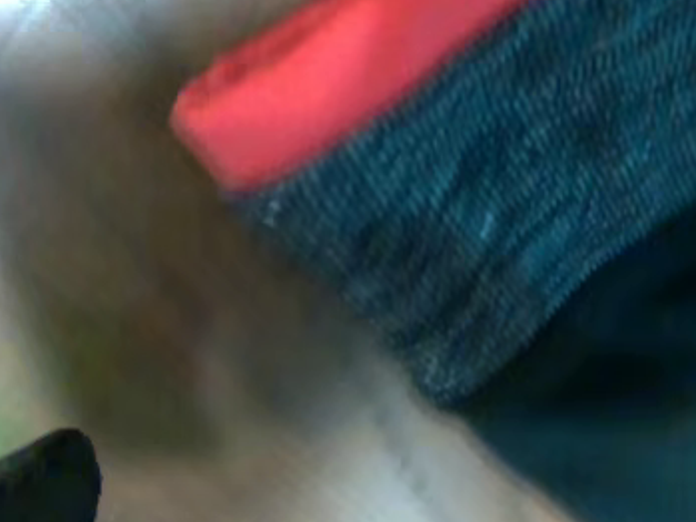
I'd like to know how much farther the spot at pixel (10, 381) is than the spot at pixel (22, 28) from where the camera is. Report lengths in cm.
Answer:
3.1 cm
